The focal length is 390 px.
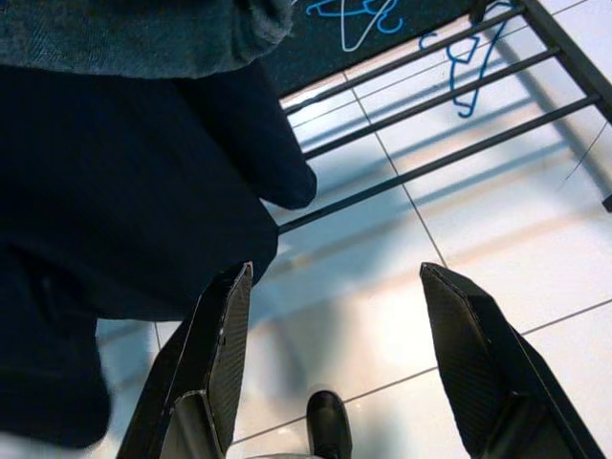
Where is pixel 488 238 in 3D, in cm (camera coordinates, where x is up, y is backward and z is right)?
(-2.6, -65.6, 31.3)

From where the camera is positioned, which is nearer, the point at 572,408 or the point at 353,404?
the point at 572,408

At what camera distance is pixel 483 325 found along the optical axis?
0.260 ft

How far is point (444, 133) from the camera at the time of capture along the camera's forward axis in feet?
2.453

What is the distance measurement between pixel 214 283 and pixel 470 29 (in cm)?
82.8

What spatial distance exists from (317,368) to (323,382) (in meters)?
0.023

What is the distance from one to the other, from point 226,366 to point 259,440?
2.168ft

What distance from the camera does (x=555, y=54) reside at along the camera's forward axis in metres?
0.610

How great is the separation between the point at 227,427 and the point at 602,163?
0.802m

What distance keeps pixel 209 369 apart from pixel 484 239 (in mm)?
669

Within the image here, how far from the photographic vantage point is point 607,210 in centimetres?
63.1

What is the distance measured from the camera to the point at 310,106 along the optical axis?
842 mm

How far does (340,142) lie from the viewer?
0.727 meters

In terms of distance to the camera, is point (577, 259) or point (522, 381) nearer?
point (522, 381)

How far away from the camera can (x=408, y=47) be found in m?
0.859

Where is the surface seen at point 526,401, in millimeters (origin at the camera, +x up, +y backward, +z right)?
(-31, -67, 39)

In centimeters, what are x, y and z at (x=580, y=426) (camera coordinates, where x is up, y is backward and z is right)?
(-3.4, -6.4, 4.6)

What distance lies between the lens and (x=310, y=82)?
0.880 meters

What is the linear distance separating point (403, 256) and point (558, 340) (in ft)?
0.856

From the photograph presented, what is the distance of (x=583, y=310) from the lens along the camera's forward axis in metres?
0.583
